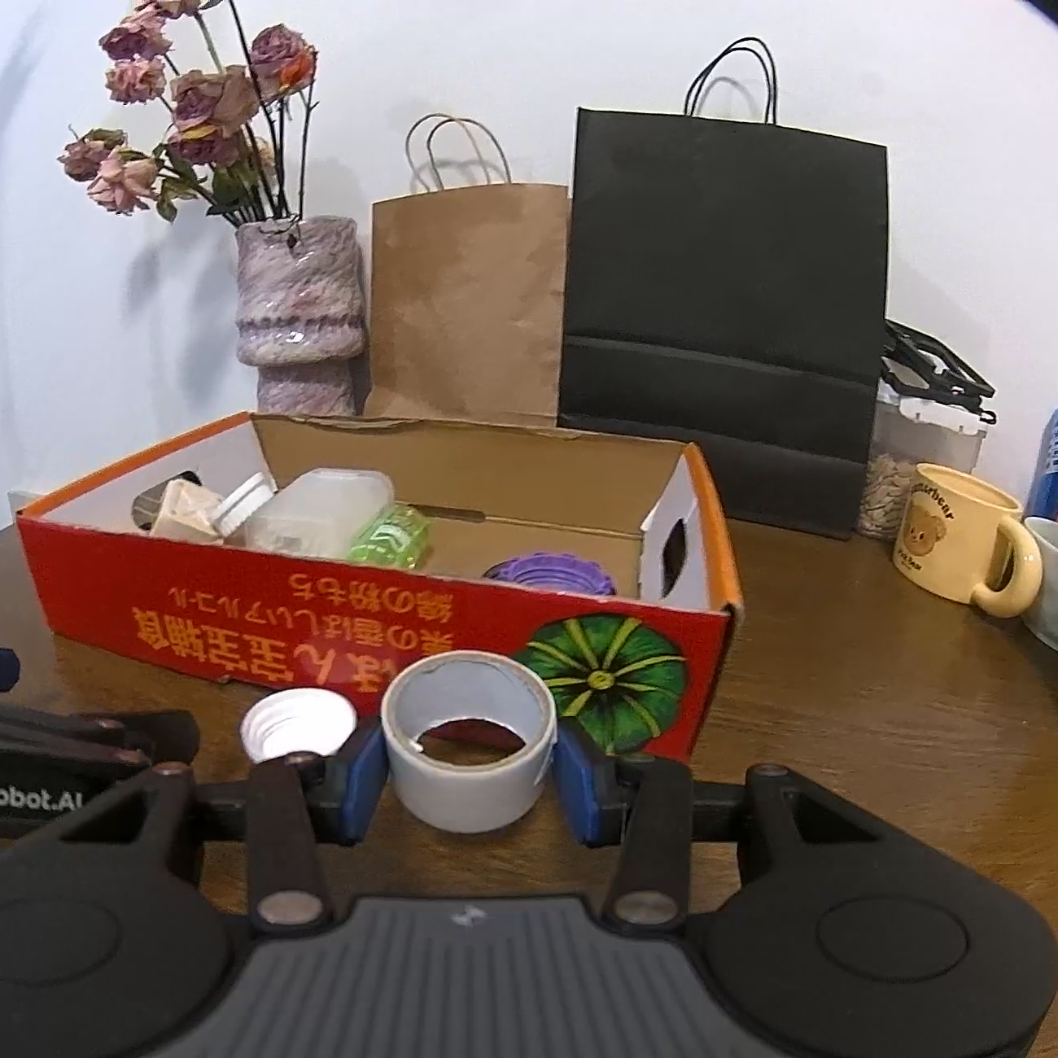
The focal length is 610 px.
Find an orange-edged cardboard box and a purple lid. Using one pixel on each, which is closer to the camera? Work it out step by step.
Orange-edged cardboard box: pixel (633, 662), depth: about 18.6 cm
Purple lid: pixel (543, 567), depth: about 30.7 cm
Compare the depths: 18.6 < 30.7
Answer: orange-edged cardboard box
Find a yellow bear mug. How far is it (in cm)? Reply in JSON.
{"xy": [959, 541], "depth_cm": 31.8}
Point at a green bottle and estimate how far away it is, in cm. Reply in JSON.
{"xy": [394, 541], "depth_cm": 31.4}
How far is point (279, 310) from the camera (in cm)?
51.2
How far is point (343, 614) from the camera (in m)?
0.208
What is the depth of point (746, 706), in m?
0.244
